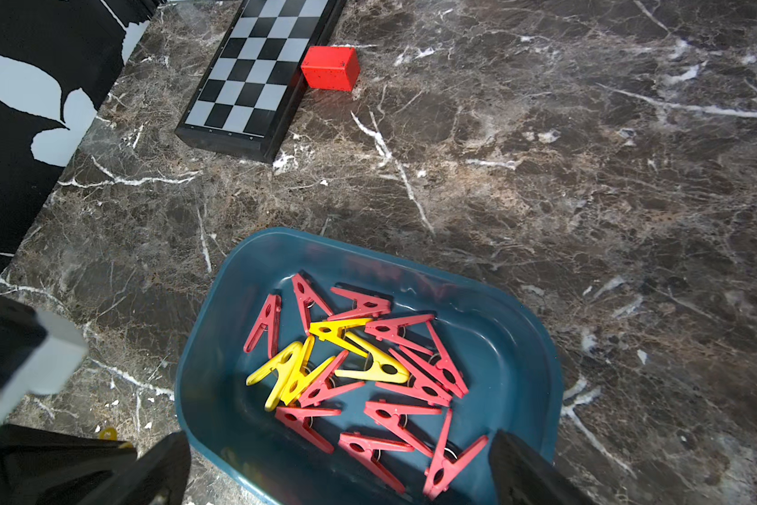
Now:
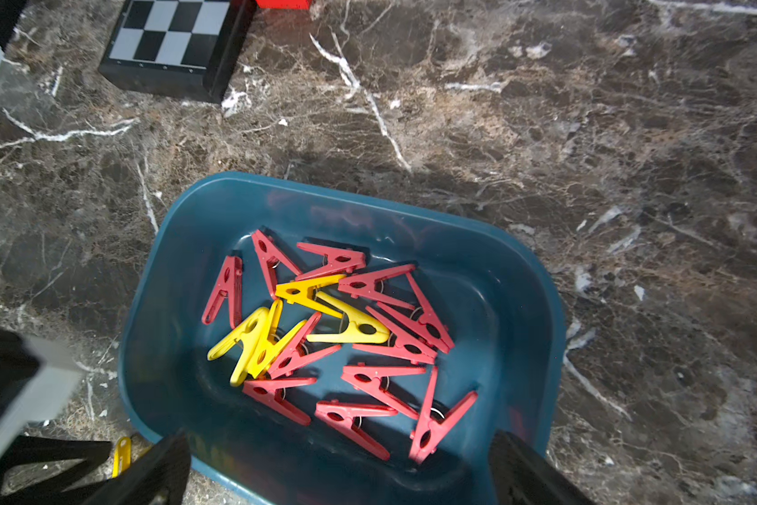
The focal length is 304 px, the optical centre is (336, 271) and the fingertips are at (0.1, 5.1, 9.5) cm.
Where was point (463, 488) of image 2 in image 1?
out of view
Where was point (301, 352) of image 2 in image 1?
[329, 385]
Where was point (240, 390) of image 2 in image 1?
[273, 415]
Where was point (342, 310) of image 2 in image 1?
[367, 350]
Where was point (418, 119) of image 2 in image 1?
[441, 188]
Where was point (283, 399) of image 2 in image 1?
[310, 427]
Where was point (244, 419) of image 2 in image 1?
[275, 441]
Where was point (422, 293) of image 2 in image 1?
[440, 341]
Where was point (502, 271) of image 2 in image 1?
[512, 328]
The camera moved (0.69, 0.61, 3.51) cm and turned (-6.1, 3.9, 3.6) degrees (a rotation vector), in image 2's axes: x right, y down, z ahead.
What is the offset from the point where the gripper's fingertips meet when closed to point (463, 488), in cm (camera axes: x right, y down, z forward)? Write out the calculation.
Same point in image 1: out of view, so can't triangulate
Estimated depth ≈ 18.1 cm
Right of the camera ≈ 7.6 cm
Down from the camera ≈ 12.1 cm
From the fingertips = (right, down, depth) − fingertips = (7.6, 12.1, 18.1) − (0.1, 5.1, 9.5) = (7.5, 7.0, 8.6) cm
Would closing now pinch that exact spot? no
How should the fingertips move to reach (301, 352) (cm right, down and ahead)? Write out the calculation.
Same point in image 1: (329, 385)
Lens distortion: small, but non-square pixels can throw off triangulation
Estimated depth ≈ 22.5 cm
Right of the camera ≈ -2.6 cm
Down from the camera ≈ 5.6 cm
From the fingertips = (right, down, depth) − fingertips = (-2.6, 5.6, 22.5) − (0.1, 5.1, 9.5) = (-2.7, 0.5, 13.0) cm
Would closing now pinch that exact spot? no
